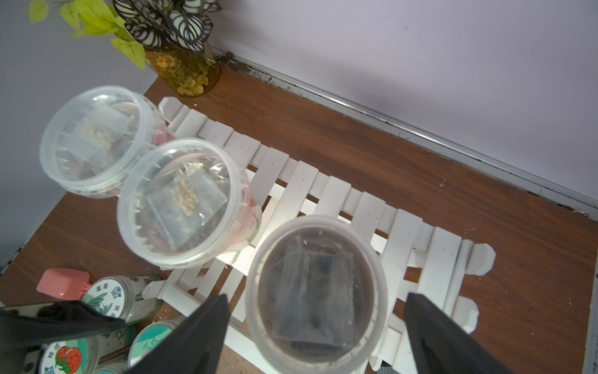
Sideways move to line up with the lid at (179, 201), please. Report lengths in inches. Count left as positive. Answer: 3.1
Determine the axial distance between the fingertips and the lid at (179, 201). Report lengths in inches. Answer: 1.6
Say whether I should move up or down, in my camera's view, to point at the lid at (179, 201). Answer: up
